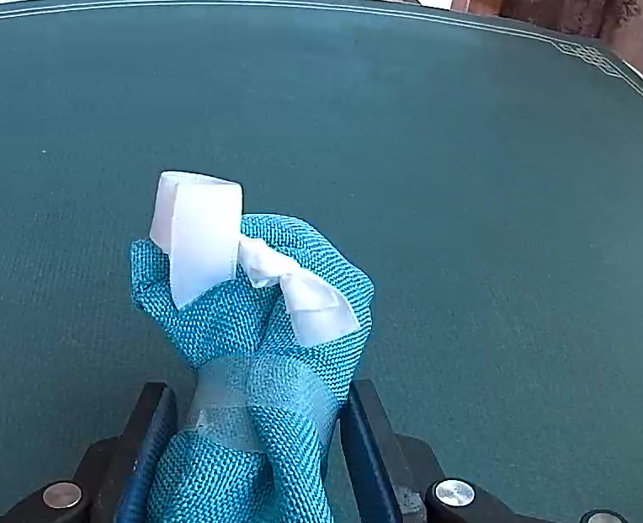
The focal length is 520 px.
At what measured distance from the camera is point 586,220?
0.27m

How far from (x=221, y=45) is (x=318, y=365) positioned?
294 millimetres

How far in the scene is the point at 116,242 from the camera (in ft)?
0.64

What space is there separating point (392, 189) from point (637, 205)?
0.585 feet

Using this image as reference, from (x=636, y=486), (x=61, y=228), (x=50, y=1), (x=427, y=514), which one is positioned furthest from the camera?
(x=50, y=1)

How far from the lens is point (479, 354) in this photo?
18.8cm

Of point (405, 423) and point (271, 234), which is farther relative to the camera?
point (405, 423)

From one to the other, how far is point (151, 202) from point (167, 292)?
0.12 m

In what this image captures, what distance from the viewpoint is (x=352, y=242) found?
0.22 m

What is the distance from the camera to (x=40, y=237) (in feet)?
0.62

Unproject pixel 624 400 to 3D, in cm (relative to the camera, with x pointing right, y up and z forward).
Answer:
(12.6, -5.6, 18.2)

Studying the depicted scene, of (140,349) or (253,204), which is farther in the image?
(253,204)

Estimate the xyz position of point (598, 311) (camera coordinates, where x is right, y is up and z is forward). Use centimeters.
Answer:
(13.0, -2.3, 21.7)

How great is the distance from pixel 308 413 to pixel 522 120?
30.6 centimetres

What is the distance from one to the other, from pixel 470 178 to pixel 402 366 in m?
0.13

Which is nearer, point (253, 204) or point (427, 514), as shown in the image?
point (427, 514)

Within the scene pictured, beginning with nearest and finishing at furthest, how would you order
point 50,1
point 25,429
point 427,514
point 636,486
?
point 427,514
point 25,429
point 636,486
point 50,1

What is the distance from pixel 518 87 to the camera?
37.7 cm

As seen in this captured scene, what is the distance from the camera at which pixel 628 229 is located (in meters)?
0.27

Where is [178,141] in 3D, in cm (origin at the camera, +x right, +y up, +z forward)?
(-7.1, 6.1, 24.9)

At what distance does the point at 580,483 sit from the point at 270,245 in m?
0.14

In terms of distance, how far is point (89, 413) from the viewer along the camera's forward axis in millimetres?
143

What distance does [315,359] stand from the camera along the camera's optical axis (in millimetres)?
107
